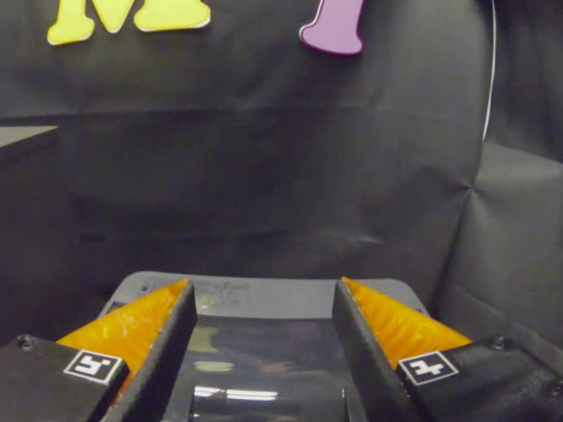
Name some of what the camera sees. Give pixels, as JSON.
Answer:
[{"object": "dark grey top-loading washing machine", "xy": [262, 296]}]

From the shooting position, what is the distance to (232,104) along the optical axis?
0.582 meters

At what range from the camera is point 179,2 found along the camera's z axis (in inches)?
16.80

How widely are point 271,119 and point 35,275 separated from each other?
0.535 metres

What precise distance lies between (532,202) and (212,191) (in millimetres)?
680

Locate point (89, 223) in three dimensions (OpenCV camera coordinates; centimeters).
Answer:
(-48.9, 5.4, 68.8)

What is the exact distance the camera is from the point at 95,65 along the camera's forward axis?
475 millimetres

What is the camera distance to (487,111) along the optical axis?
51.8 centimetres

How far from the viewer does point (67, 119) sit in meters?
0.531

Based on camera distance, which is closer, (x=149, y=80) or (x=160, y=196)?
(x=149, y=80)

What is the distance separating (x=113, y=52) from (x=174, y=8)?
159mm

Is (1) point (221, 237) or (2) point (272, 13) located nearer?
(2) point (272, 13)

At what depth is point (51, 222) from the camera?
0.274 m

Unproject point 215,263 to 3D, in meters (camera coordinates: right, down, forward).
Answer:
(-0.174, 0.165, 0.810)

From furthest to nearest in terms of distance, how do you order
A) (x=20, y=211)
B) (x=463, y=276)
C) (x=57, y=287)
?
(x=463, y=276) → (x=57, y=287) → (x=20, y=211)

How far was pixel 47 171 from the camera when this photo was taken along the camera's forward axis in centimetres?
25.7

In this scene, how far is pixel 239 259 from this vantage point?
812 mm

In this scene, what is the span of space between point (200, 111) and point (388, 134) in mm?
411
